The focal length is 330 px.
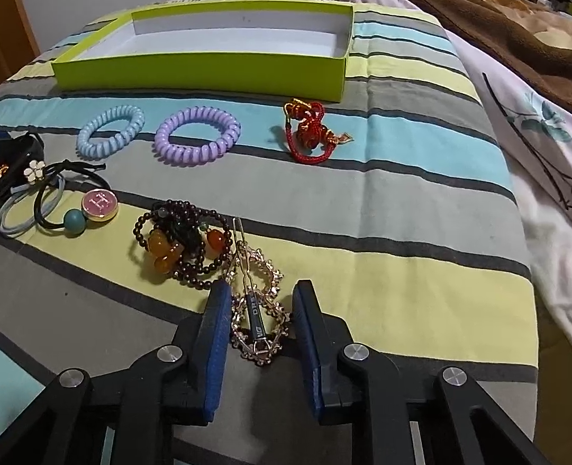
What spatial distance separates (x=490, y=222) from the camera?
0.488 ft

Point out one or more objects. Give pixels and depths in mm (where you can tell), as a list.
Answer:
- brown blanket (552, 28)
- red knot charm (309, 130): 176 mm
- dark bead bracelet (181, 243)
- empty lime-green tray (202, 70): 212 mm
- hair clip (259, 315): 123 mm

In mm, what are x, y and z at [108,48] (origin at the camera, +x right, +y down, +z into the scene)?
(-208, -216, 298)

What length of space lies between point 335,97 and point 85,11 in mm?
1377

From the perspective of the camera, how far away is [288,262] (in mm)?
141

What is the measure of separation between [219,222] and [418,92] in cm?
17.9

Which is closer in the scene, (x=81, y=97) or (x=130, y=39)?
(x=81, y=97)

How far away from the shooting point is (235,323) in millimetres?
122

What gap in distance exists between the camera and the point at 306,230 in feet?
0.496

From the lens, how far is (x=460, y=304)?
0.407 feet

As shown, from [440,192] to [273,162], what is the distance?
0.094 m

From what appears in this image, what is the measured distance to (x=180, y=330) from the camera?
90 millimetres

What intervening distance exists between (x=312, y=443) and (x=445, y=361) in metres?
0.059

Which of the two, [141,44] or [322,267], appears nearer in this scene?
[322,267]

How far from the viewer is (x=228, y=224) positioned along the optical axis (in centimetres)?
15.2

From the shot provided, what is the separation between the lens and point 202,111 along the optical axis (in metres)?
0.200

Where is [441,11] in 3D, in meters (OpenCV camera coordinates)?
(0.311, -0.411, 0.466)

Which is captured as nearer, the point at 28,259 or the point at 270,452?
the point at 270,452
